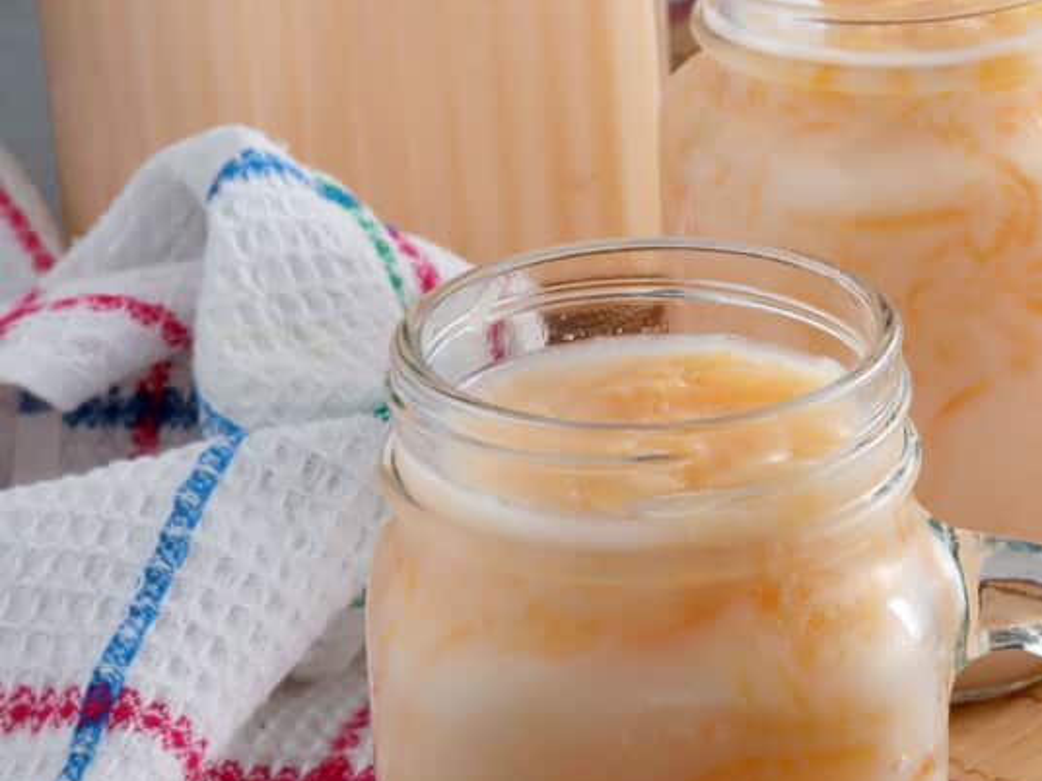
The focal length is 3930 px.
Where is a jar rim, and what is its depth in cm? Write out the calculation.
Location: (646, 445)
Edge pixels: (389, 383), (906, 375)
Span in pixels = √((906 - 389)² + (383 - 375)²) = 517 px
Real span ≈ 7.1 cm
Depth = focal length × real span / span in pixels = 3930 × 7.1 / 517 = 54.0 cm
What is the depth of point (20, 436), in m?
0.730
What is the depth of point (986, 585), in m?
0.538
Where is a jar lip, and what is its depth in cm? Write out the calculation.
Location: (506, 307)
Edge pixels: (393, 342), (903, 327)
Span in pixels = √((903 - 393)² + (342 - 327)²) = 510 px
Real span ≈ 6.8 cm
Depth = focal length × real span / span in pixels = 3930 × 6.8 / 510 = 52.4 cm
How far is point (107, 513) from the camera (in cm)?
65.7
